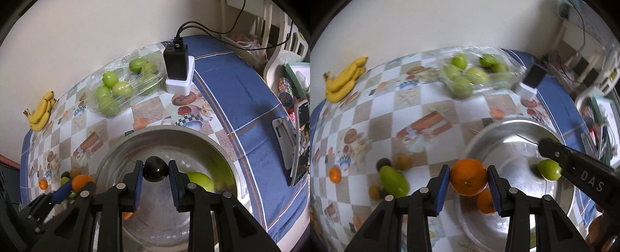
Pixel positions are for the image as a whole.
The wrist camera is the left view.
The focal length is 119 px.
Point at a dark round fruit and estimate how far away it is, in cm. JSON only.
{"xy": [156, 171], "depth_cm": 11.4}
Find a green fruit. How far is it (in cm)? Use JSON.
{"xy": [201, 181], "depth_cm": 14.0}
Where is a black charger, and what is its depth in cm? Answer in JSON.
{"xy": [177, 62], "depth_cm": 17.6}
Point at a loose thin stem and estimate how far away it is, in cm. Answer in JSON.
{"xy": [129, 158], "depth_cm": 20.8}
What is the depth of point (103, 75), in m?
0.262
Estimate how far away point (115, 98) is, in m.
0.233
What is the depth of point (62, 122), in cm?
32.2
